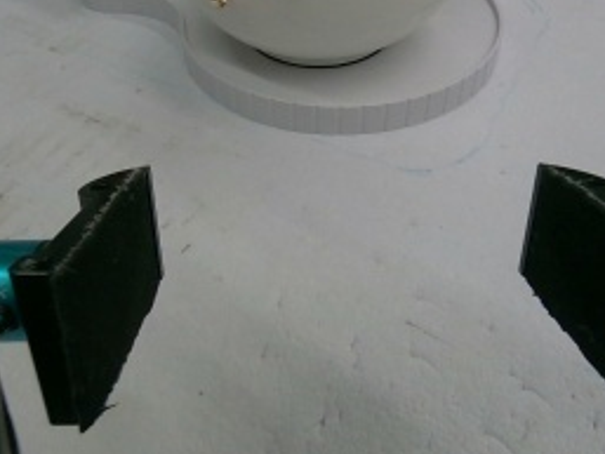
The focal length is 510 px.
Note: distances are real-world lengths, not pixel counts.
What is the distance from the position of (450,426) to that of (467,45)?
0.596 ft

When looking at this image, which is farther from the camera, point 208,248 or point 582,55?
point 582,55

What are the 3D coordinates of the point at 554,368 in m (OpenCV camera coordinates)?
(0.076, 0.043, 0.155)

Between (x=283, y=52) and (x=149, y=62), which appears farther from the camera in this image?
(x=149, y=62)

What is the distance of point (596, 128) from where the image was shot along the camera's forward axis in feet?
0.738

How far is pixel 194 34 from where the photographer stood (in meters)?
0.259

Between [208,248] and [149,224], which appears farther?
[208,248]

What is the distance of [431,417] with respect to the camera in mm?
146

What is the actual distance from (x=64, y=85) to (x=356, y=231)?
0.172m

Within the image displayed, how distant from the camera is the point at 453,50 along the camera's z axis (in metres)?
0.245

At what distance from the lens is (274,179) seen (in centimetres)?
21.0

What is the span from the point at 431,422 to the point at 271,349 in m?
0.052

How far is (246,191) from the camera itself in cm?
20.5

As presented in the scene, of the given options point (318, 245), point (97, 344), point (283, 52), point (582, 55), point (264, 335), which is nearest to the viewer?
point (97, 344)

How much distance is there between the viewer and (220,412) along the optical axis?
0.149 m

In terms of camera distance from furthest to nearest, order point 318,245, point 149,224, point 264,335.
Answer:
point 318,245 > point 264,335 > point 149,224

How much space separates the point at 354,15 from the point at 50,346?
0.536 ft

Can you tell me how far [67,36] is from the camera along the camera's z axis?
289 millimetres

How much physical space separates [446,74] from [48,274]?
206 millimetres

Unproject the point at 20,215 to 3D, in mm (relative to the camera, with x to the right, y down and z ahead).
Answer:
(-112, -5, 201)

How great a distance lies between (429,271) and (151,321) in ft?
0.314

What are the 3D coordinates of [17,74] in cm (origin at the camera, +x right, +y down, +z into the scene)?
(-14.9, -8.0, 26.5)

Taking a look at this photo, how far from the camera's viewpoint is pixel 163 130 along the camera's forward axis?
0.759ft
